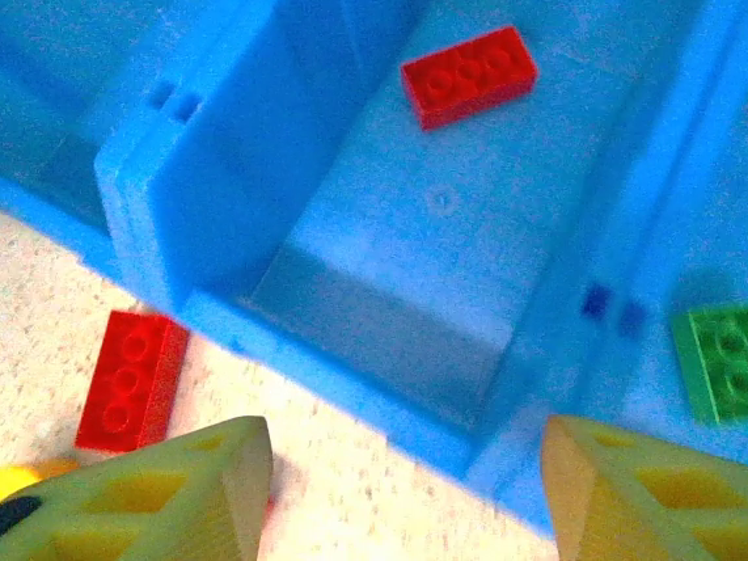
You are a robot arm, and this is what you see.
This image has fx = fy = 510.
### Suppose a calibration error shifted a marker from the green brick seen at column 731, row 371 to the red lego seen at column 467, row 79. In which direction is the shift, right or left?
Left

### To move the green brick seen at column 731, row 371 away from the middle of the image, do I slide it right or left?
Right

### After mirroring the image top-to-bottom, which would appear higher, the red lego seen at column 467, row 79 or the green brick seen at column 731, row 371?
The green brick

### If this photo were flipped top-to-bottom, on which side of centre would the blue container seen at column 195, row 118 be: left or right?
Left

